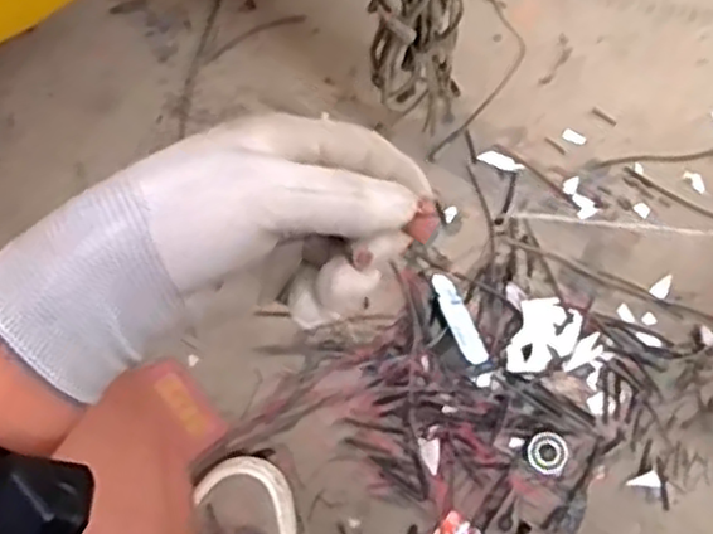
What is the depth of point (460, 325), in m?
0.828
